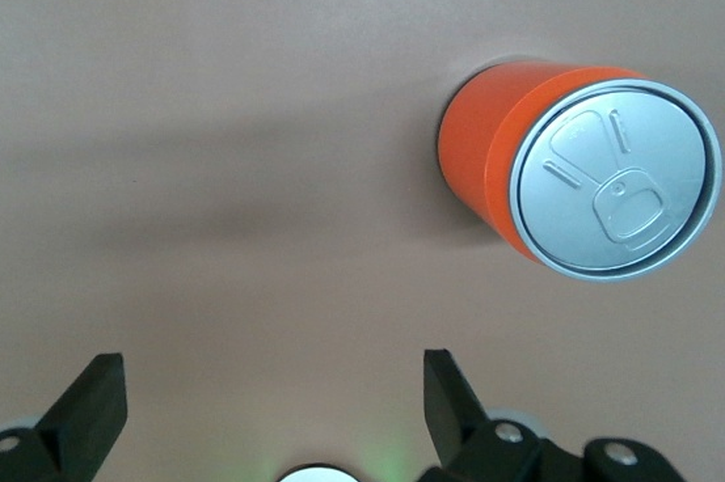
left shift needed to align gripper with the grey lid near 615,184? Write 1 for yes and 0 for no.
0
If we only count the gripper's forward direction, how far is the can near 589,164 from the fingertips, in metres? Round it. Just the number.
0.23
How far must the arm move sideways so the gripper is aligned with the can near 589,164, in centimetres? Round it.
right 23
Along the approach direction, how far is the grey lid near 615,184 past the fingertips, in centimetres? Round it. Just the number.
23
